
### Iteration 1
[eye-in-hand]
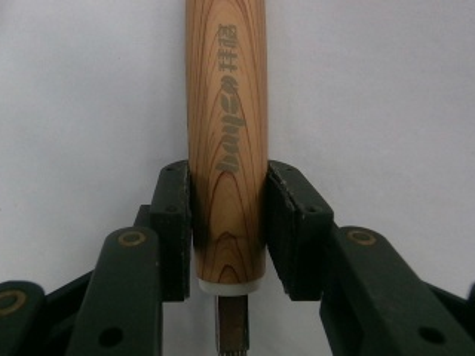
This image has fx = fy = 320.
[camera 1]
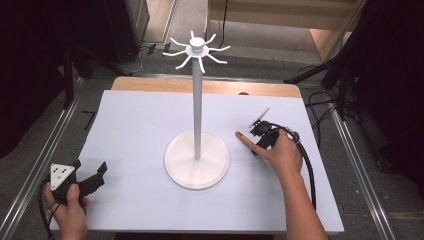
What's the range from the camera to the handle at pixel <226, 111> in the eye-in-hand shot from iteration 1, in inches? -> ~3.1 inches
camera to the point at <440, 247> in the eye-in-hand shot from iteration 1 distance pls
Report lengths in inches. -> ~4.5 inches

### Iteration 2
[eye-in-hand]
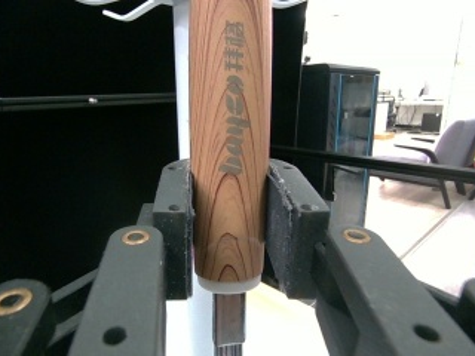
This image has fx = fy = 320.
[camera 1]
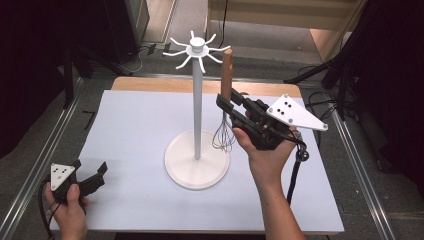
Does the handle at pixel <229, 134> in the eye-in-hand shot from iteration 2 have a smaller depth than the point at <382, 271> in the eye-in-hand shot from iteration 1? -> no
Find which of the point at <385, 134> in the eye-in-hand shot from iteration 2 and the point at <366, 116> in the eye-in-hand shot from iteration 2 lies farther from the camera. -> the point at <385, 134> in the eye-in-hand shot from iteration 2
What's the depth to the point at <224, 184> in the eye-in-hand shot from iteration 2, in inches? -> ~3.6 inches
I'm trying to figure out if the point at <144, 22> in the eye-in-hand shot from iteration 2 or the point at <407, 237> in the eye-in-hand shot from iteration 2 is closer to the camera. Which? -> the point at <144, 22> in the eye-in-hand shot from iteration 2
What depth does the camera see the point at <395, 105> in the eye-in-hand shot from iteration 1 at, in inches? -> ~4.2 inches
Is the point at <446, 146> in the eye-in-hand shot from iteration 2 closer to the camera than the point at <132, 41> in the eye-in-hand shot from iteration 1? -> no
